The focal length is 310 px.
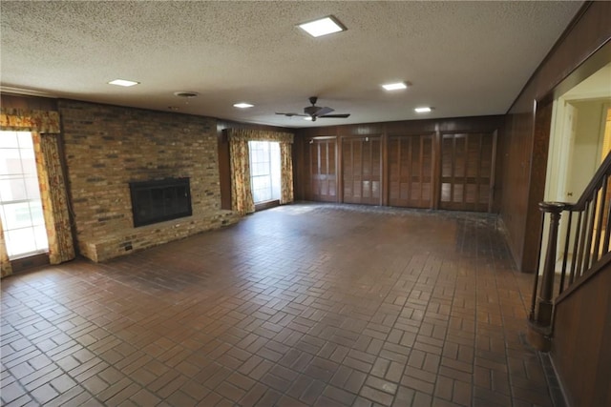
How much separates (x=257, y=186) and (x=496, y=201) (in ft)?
19.5

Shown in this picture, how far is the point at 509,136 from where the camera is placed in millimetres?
5820

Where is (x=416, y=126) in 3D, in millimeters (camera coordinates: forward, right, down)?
(7734, 2820, -1961)

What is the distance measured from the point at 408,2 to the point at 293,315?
2.58 meters

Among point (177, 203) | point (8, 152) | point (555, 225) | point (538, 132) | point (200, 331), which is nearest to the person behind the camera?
point (555, 225)

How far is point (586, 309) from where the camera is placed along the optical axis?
170 cm

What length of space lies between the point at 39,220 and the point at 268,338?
4.05 metres

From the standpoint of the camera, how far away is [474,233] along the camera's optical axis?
556cm

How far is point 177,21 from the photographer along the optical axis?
1.98 meters

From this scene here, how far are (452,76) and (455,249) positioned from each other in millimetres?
2548

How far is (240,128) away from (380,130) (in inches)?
146

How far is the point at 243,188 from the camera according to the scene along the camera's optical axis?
295 inches

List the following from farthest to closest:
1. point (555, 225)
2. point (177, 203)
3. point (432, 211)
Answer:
1. point (432, 211)
2. point (177, 203)
3. point (555, 225)

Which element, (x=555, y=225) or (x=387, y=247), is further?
(x=387, y=247)

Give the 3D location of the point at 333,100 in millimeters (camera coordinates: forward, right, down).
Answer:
(4750, 439, -1605)

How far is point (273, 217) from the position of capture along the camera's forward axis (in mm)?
7301

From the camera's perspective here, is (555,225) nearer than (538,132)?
Yes

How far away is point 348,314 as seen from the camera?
2.88 meters

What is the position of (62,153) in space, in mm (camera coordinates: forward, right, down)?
(4391, -3497, -715)

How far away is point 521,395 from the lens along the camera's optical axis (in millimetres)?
1878

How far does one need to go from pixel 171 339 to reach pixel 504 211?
617 centimetres

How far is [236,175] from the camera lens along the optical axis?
24.0 ft

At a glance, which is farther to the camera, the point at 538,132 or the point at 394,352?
the point at 538,132
